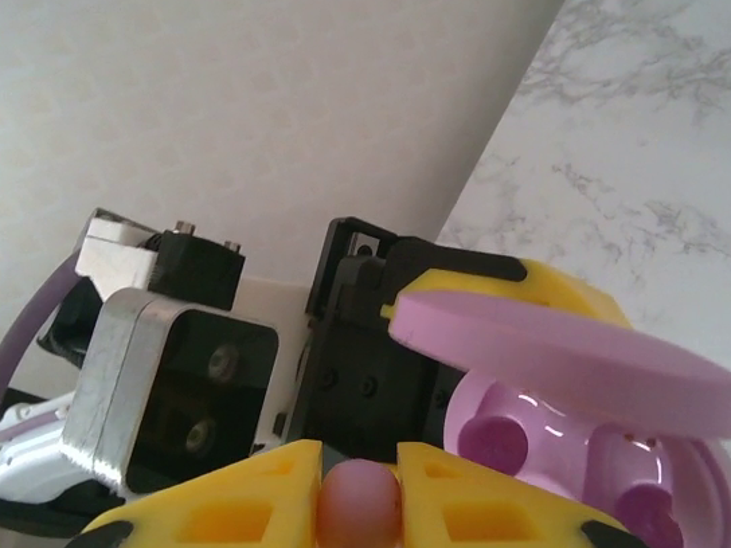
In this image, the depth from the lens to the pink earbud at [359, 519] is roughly 8.1 cm.
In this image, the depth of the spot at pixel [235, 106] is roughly 65.7 cm.
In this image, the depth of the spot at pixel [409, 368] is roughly 16.4 cm.
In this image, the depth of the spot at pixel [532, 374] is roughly 7.4 cm.
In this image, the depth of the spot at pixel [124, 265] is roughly 13.2 cm.
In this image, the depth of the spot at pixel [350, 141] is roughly 73.3 cm.
